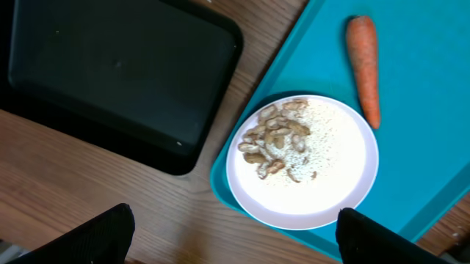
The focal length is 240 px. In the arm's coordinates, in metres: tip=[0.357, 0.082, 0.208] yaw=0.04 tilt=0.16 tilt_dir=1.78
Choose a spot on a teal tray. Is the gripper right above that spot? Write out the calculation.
Teal tray: at (421, 184)
Going straight down, the gripper lands at: (239, 108)
Gap right in the picture ~ 0.247 m
Gap up in the picture ~ -0.099 m
Picture right, in the arm's axes = (cos(yaw), sin(yaw)) = (cos(0.04), sin(0.04)) = (0.999, 0.040)
Picture up, in the arm's axes = (-sin(yaw), cos(yaw)) = (-0.040, 0.999)
Move = gap right * picture right + gap up * picture up = 0.247 * (0.999, 0.040) + (-0.099) * (-0.040, 0.999) = (0.251, -0.089) m
Goal = tip + move = (0.357, 0.082) + (0.251, -0.089) = (0.608, -0.007) m
Distance to move = sqrt(0.251**2 + (-0.089)**2) = 0.266 m
Lined up (within 0.02 m)? 0.266 >= 0.02, so no
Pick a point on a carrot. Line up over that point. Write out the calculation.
Carrot: at (361, 36)
Going straight down, the gripper lands at: (239, 108)
Gap right in the picture ~ 0.122 m
Gap up in the picture ~ 0.083 m
Picture right, in the arm's axes = (cos(yaw), sin(yaw)) = (cos(0.04), sin(0.04)) = (0.999, 0.040)
Picture up, in the arm's axes = (-sin(yaw), cos(yaw)) = (-0.040, 0.999)
Move = gap right * picture right + gap up * picture up = 0.122 * (0.999, 0.040) + 0.083 * (-0.040, 0.999) = (0.119, 0.088) m
Goal = tip + move = (0.357, 0.082) + (0.119, 0.088) = (0.476, 0.170) m
Distance to move = sqrt(0.119**2 + 0.088**2) = 0.148 m
Lined up already (within 0.02 m)? 0.148 >= 0.02, so no
